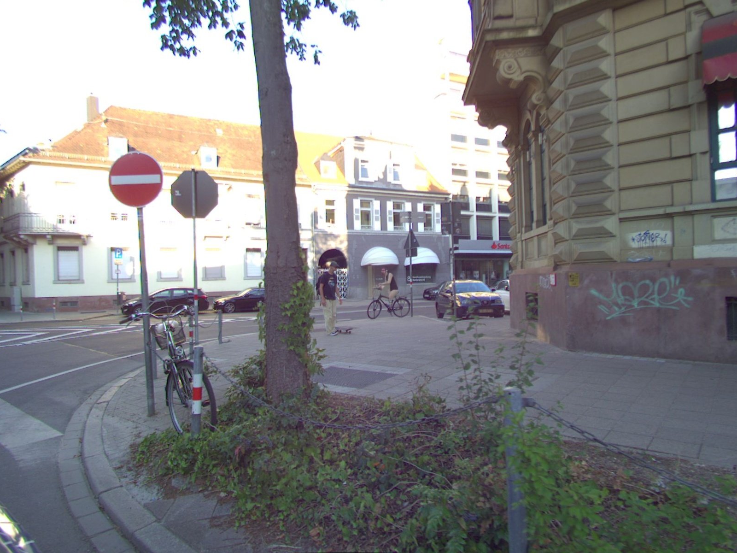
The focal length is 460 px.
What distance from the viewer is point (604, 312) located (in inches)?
266

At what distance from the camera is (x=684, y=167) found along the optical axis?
6.31m

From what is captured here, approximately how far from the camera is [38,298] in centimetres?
2499

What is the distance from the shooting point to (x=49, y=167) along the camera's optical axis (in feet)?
83.1

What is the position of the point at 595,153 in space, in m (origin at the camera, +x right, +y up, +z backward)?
(3.30, 1.74, -6.81)

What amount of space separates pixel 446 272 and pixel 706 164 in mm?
32931

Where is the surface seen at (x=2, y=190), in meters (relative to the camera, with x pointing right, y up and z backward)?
(-23.58, 5.43, -28.79)

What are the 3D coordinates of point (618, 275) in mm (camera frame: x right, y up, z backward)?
(3545, 9, -6661)

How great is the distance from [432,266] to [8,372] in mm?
34519

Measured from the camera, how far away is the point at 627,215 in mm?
6714

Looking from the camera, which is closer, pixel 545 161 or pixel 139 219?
pixel 545 161

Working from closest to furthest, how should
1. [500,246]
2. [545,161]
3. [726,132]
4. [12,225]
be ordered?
[726,132]
[545,161]
[12,225]
[500,246]

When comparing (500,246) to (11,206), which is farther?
(500,246)

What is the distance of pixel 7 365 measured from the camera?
8.91 metres

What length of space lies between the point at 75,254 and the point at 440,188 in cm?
2722

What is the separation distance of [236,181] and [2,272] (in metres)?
16.7

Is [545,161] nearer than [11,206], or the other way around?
[545,161]

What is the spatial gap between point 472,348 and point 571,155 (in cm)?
332

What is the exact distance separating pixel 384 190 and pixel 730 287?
30389 millimetres

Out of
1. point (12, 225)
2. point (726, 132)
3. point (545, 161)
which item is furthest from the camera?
point (12, 225)

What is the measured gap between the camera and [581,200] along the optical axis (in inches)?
273

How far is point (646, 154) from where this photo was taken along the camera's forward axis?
6529 millimetres

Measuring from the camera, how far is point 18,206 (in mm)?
26639
